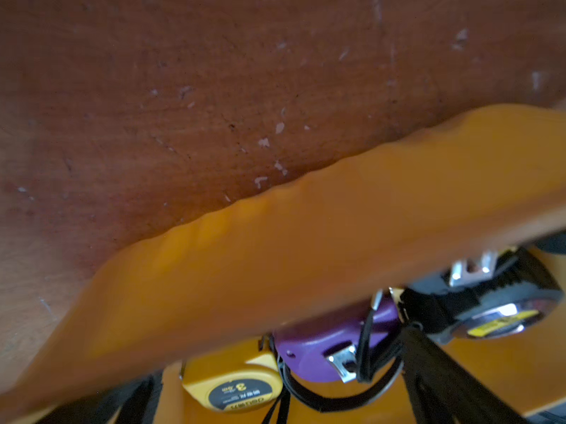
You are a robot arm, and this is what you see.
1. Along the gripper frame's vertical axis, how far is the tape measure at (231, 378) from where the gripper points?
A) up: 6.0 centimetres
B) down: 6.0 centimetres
B
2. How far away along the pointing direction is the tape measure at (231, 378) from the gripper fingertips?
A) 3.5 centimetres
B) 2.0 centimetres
B
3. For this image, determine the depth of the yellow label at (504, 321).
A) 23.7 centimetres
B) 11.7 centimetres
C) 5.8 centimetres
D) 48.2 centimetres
B
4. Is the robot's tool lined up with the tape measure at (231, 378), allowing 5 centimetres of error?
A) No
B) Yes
A
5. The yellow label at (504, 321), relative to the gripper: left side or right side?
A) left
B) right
B
